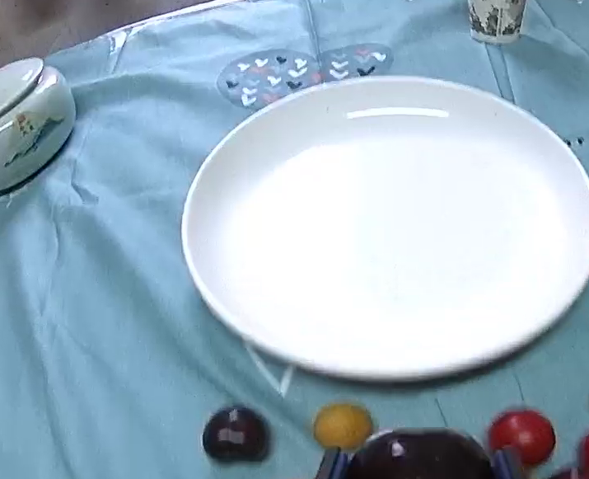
What's the distance from my viewpoint to the glossy white ceramic plate at 390,228? No need to be exact. 313 millimetres
What's the range from the camera to the spot at pixel 194,67? No need to be exact. 500 millimetres
Estimate the distance that separates the matt blue printed cloth tablecloth at 89,270 and the paper cup at 495,2. No need to be exact. 433 millimetres
Give the depth of the paper cup at 495,2 relative to the camera. No need to be exact. 441 millimetres
Could you figure out which of the spot at pixel 470,251 and the matt blue printed cloth tablecloth at 89,270 is farther away? The matt blue printed cloth tablecloth at 89,270
